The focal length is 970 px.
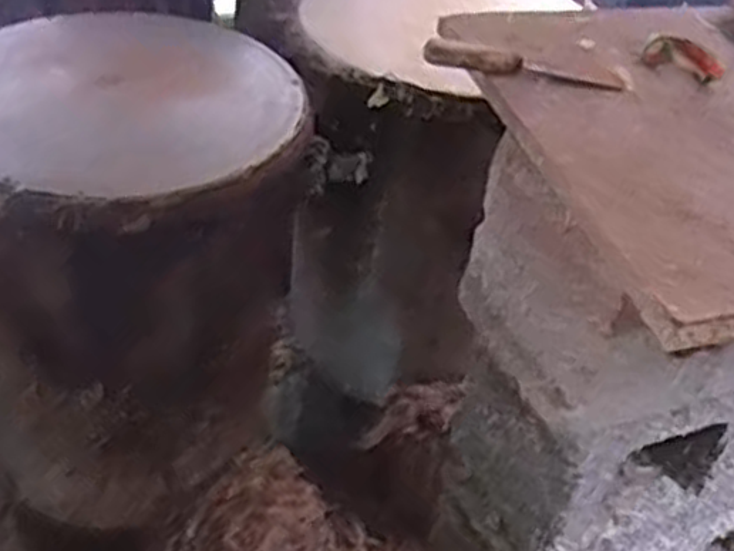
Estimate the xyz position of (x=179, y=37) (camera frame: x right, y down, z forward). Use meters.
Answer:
(-0.219, -0.278, 1.138)

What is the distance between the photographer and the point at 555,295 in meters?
0.777

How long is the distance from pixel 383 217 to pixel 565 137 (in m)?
0.469

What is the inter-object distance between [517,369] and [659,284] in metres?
0.220

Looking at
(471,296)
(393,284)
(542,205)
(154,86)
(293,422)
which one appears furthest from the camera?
(293,422)

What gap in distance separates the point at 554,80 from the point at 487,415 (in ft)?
1.084

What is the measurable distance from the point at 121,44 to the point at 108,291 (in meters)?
0.337

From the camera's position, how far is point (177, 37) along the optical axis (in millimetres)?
1136

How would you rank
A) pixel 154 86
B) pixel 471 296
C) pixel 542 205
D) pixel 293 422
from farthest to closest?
1. pixel 293 422
2. pixel 154 86
3. pixel 471 296
4. pixel 542 205

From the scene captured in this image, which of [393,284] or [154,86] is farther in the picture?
[393,284]

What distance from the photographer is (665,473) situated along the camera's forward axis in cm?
96.5

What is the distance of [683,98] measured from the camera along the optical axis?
83.5cm

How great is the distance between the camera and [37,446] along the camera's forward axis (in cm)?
107.4

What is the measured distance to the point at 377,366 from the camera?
1324 mm

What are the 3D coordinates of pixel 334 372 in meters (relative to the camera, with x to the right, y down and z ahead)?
(-0.044, 0.134, 1.350)

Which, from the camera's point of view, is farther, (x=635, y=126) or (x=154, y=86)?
(x=154, y=86)

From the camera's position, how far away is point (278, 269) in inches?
41.36

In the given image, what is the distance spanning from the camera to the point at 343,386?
1.359m

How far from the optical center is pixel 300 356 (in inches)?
54.75

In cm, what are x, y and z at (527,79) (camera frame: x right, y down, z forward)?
(13.8, -16.9, 83.5)

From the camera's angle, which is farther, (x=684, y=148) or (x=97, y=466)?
(x=97, y=466)

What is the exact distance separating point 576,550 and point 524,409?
0.141 meters

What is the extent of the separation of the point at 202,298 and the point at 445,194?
0.362 meters
